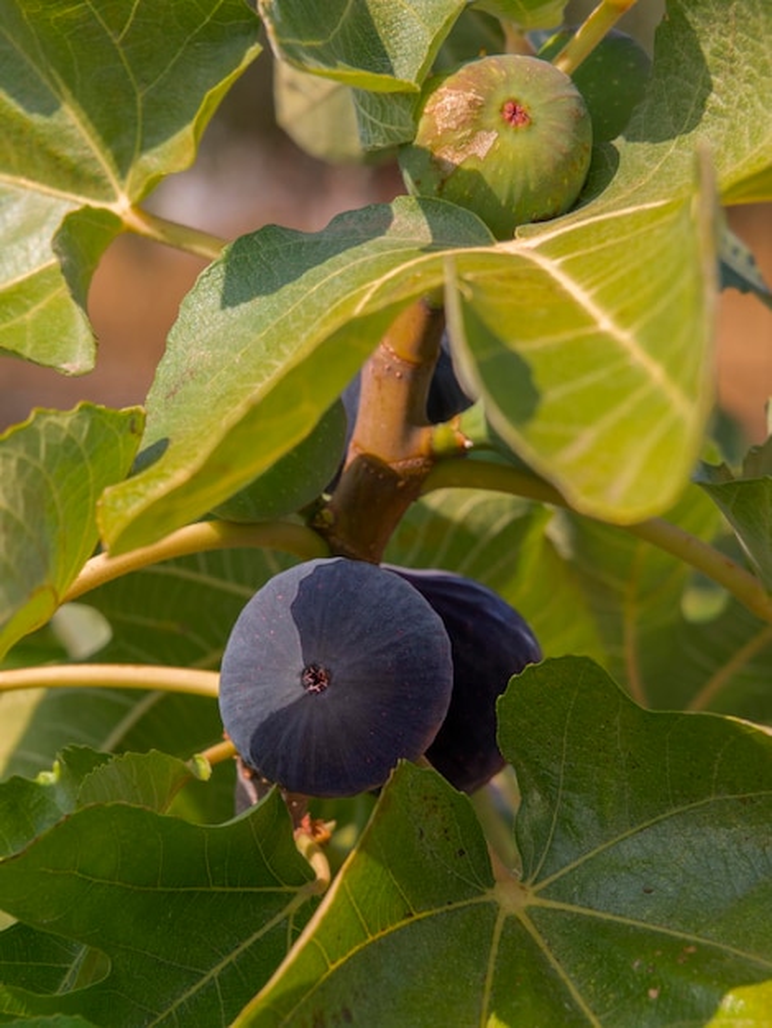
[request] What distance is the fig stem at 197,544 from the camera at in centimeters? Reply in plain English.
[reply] The estimated depth of the fig stem at 197,544 from the camera is 43.6 cm.
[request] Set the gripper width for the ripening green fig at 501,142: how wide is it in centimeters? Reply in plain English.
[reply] Edge to edge, the ripening green fig at 501,142 spans 3.9 cm.
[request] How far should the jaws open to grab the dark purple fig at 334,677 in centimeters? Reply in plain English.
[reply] To fit around the dark purple fig at 334,677, the fingers should spread 4.8 cm.
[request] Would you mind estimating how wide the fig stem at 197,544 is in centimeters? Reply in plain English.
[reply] To grasp the fig stem at 197,544, the gripper must open about 0.6 cm.
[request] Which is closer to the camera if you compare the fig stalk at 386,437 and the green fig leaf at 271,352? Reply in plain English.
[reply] Comparing the fig stalk at 386,437 and the green fig leaf at 271,352, the smaller distance from the camera belongs to the green fig leaf.
